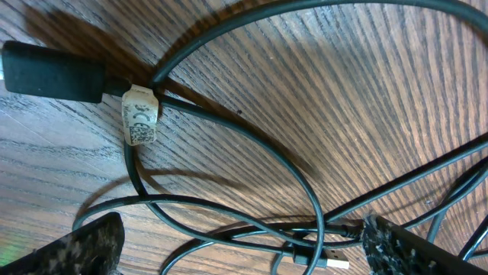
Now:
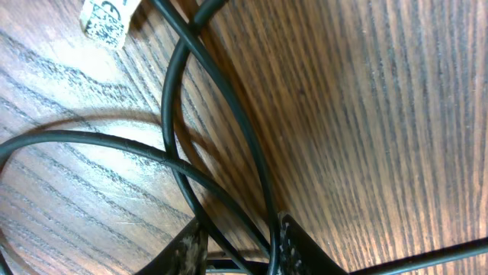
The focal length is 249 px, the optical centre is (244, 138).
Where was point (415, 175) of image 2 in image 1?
[354, 139]
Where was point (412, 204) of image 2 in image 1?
[359, 158]
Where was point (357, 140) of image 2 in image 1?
[297, 130]
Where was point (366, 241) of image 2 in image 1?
[333, 190]
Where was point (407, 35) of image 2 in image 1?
[307, 49]
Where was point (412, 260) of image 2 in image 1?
[374, 192]
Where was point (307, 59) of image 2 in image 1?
[234, 89]
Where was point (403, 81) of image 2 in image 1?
[318, 80]
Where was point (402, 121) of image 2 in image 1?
[328, 107]
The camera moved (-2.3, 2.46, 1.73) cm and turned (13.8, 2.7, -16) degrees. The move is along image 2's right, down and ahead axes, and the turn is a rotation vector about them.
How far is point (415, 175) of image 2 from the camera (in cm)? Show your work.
Match in image 1: (354, 139)
Lens distortion: small
With the camera's turn undone = (354, 139) rotated by (-13.8, -2.7, 16) degrees = (332, 229)
Disparity in x = 332 - 415 = -83 px
Pixels from centre = 332 - 244 = 88 px
Depth = (focal length * move right - pixels from centre * move ahead) / disparity = (249 * (-2.3) - 88 * 1.73) / (-83) = (-572.7 - 152.24) / (-83) = -724.94 / (-83) = 8.7 cm
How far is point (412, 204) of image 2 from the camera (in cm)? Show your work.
Match in image 1: (359, 158)
Lens distortion: small
With the camera's turn undone = (359, 158) rotated by (-13.8, -2.7, 16) degrees = (333, 251)
Disparity in x = 333 - 412 = -79 px
Pixels from centre = 333 - 244 = 89 px
Depth = (focal length * move right - pixels from centre * move ahead) / disparity = (249 * (-2.3) - 89 * 1.73) / (-79) = (-572.7 - 153.97) / (-79) = -726.67 / (-79) = 9.2 cm
